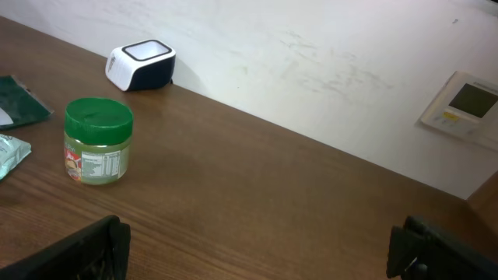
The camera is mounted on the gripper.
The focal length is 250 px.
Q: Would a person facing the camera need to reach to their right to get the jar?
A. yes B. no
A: A.
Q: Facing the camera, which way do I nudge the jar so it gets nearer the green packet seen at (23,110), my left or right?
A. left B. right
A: B.
